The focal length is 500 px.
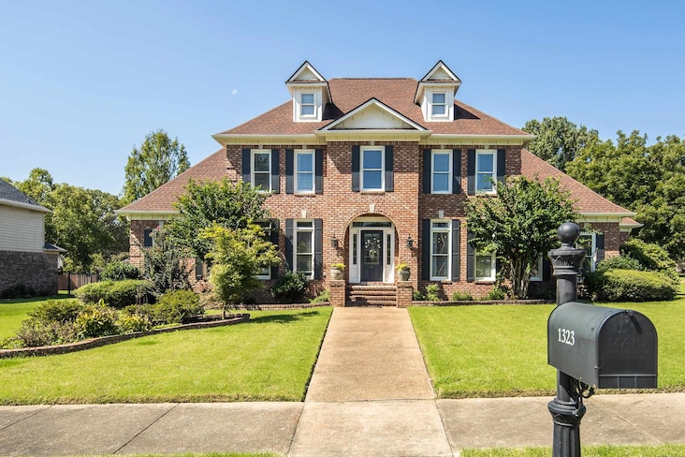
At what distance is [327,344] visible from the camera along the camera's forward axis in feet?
35.4

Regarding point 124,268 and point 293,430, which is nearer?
point 293,430

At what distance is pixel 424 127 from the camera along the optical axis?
63.3 feet

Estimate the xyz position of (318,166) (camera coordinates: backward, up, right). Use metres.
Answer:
(-19.83, 2.46, -0.92)

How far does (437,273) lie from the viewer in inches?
773

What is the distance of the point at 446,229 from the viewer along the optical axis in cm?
1969

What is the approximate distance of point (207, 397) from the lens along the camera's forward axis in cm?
672

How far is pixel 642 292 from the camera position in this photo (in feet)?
60.5

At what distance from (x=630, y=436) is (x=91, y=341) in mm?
10004

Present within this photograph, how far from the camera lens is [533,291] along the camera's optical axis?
776 inches

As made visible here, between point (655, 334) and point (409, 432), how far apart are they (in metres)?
3.13

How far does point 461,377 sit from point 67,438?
5045mm

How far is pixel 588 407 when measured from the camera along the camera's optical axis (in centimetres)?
595

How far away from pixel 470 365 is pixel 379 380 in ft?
5.13

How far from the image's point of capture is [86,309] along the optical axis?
1181 cm

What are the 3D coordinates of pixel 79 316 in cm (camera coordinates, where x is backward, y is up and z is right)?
(-1145, -198, -588)

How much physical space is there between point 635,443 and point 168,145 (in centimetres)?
3929

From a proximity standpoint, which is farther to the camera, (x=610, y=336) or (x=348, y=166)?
(x=348, y=166)

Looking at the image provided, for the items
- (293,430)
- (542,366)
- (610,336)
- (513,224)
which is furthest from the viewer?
(513,224)

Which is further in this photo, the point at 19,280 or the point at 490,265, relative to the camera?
the point at 19,280

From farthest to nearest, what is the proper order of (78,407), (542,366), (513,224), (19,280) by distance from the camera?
(19,280) → (513,224) → (542,366) → (78,407)

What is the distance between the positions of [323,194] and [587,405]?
14523 millimetres

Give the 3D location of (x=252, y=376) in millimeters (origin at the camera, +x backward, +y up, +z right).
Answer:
(-7606, -2235, -1351)
